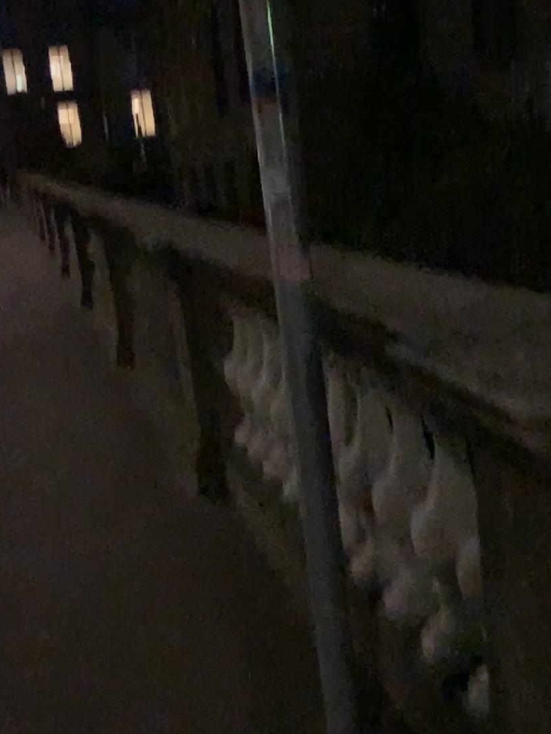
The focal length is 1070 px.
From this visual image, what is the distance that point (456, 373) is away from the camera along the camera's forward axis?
1417mm

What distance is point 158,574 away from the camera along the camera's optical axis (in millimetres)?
3576

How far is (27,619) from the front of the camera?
3348mm

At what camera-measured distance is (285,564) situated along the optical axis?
3573 mm

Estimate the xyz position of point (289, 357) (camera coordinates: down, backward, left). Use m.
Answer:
(-0.02, -2.04, -0.03)

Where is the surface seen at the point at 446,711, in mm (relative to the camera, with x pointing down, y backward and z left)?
(736, -2233, -365)

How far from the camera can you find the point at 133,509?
4275 mm

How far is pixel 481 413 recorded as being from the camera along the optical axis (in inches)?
62.5

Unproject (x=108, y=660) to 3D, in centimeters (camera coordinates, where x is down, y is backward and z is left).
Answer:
(83, -300, 47)

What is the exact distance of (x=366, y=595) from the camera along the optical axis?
110 inches

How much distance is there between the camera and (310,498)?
2107mm

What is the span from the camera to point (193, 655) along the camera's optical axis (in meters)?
2.96
